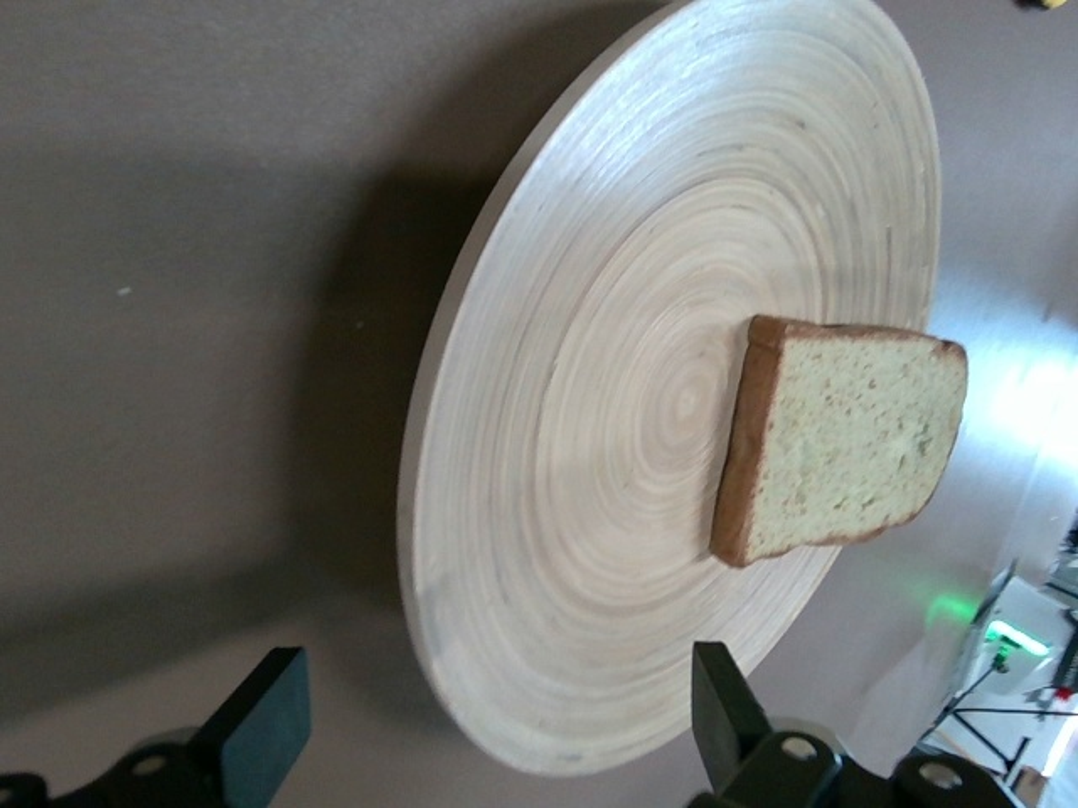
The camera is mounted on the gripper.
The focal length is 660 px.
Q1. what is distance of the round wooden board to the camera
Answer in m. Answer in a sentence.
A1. Relative to the camera, the round wooden board sits at a depth of 0.227m.

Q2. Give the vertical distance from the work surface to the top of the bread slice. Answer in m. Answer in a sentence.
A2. The top of the bread slice is 0.067m above the work surface.

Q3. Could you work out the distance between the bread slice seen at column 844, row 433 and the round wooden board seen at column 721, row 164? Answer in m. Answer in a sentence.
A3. As the crow flies, the bread slice seen at column 844, row 433 to the round wooden board seen at column 721, row 164 is 0.149m.

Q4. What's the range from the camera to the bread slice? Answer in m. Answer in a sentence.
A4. The camera is separated from the bread slice by 0.307m.

